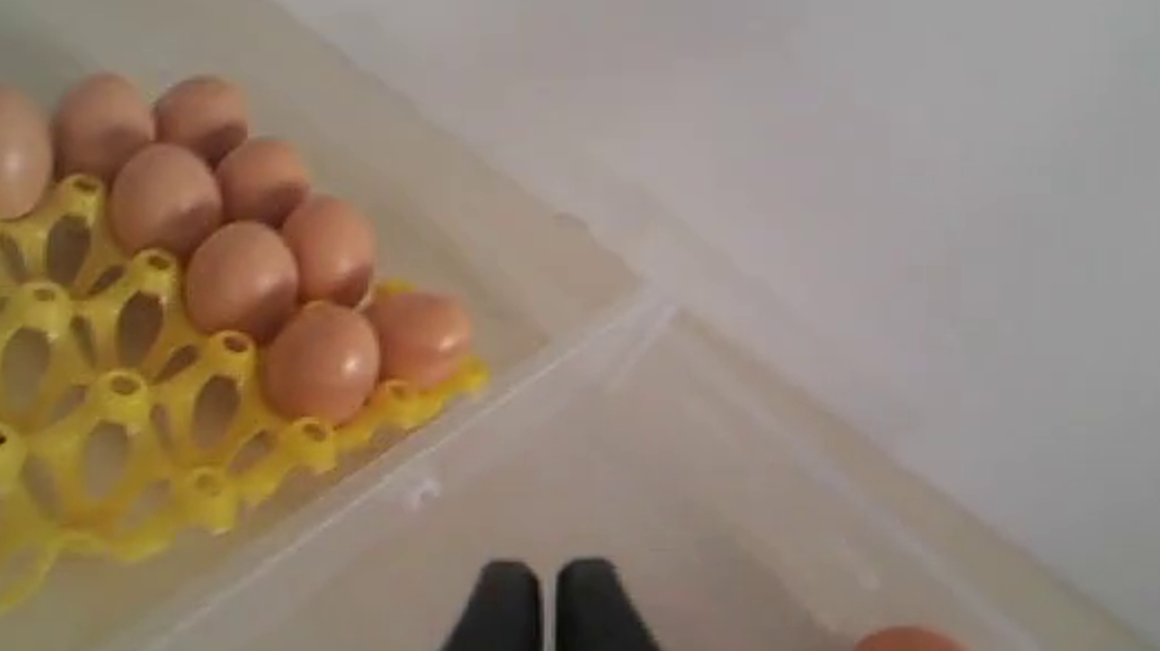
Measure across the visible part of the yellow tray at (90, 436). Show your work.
Actual span ≈ 14.7 cm
Edges: (9, 608), (173, 261)
Apparent span = √((173 − 9)² + (608 − 261)²) = 384 px
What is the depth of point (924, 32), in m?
0.529
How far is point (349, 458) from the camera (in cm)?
47.2
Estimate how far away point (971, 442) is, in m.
0.619
